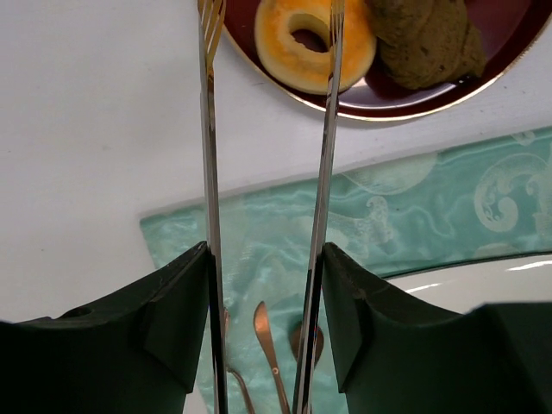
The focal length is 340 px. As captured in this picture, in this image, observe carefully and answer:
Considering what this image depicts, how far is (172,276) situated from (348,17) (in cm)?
23.1

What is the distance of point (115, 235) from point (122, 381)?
28.3cm

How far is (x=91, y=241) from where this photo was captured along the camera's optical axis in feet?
1.054

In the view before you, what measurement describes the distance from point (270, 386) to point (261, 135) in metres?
0.252

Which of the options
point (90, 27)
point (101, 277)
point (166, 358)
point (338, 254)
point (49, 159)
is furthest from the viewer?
point (101, 277)

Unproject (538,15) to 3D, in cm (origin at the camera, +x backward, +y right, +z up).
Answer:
(-27.0, 21.0, 15.8)

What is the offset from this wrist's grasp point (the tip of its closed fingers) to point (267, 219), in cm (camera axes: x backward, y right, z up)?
(-16.1, -0.4, 0.9)

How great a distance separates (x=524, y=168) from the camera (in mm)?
302

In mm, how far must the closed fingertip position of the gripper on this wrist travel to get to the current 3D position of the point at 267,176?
168

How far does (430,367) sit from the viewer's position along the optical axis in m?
0.047

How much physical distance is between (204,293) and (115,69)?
25.2cm

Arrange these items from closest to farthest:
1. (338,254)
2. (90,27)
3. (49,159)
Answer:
(338,254) → (90,27) → (49,159)

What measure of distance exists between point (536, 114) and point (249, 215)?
0.273 metres

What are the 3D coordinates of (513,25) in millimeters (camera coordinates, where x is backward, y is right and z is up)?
(-280, 197, 156)

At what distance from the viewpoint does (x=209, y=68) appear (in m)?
0.292

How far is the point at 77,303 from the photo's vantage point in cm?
33.3

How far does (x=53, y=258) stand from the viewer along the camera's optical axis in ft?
1.065

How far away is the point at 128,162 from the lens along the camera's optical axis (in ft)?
1.010

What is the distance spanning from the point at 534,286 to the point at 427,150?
6.45 inches

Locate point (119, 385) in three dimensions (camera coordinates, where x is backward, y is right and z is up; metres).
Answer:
(-0.066, -0.032, -0.034)

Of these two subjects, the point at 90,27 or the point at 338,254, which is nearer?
the point at 338,254

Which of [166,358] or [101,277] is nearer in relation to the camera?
[166,358]

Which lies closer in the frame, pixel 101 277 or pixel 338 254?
pixel 338 254

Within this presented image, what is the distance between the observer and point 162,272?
0.105 meters

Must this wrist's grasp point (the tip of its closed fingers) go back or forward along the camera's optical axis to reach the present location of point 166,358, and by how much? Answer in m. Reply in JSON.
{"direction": "back", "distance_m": 0.059}

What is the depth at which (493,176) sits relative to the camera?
0.303 metres

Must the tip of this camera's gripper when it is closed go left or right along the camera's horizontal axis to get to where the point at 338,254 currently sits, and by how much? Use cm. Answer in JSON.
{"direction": "right", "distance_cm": 2.8}
